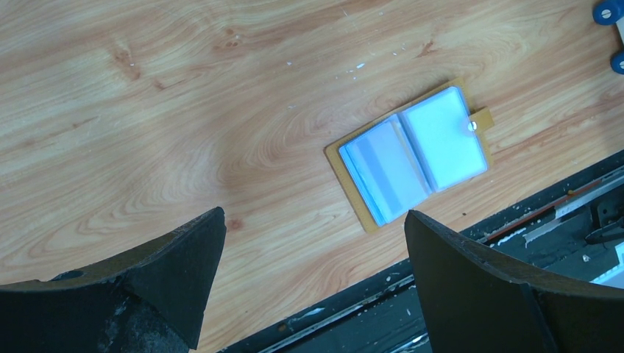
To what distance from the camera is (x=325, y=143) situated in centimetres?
31.5

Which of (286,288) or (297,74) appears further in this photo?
(286,288)

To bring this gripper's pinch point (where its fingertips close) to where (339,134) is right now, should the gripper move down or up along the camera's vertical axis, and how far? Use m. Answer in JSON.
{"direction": "up", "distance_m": 0.062}

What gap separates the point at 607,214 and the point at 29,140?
2.061ft

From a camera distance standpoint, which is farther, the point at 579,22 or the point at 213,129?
the point at 579,22

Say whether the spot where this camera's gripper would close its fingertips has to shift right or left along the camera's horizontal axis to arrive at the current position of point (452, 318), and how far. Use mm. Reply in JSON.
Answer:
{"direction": "right", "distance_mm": 44}

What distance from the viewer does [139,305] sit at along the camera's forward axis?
77mm

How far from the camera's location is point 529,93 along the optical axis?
1.171 feet

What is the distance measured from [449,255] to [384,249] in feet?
0.83

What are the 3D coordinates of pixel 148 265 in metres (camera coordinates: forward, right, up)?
(0.082, -0.044, -0.022)

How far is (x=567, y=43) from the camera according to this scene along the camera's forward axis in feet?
1.18

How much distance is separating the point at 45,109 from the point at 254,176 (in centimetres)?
17.9

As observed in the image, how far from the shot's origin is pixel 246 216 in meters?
0.31

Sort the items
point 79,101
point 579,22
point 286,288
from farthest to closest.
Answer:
1. point 579,22
2. point 286,288
3. point 79,101

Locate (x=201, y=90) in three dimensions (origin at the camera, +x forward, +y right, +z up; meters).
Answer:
(0.283, -0.103, 0.079)

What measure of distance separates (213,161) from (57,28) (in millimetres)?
160

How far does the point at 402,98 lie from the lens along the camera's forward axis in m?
0.33

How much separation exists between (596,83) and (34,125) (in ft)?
1.91

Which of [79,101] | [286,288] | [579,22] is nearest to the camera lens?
[79,101]

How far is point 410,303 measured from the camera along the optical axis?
1.191 ft

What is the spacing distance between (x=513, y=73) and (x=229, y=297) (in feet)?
1.27

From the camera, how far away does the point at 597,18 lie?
35.7 centimetres

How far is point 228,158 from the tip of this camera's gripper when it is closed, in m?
0.17

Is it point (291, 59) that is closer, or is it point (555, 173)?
point (291, 59)

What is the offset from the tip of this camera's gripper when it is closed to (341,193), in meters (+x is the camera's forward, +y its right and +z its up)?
(0.177, 0.025, 0.004)

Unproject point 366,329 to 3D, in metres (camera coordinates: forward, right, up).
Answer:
(0.355, 0.055, -0.169)

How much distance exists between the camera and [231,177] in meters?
0.30
